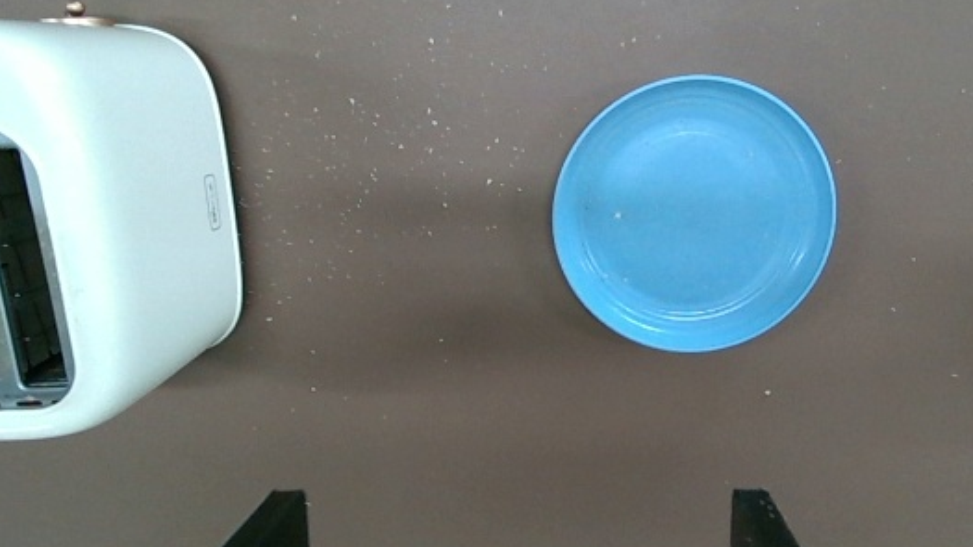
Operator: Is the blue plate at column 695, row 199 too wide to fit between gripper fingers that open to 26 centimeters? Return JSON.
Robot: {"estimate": false}
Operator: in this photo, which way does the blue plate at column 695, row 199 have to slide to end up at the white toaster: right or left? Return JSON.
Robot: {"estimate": "left"}
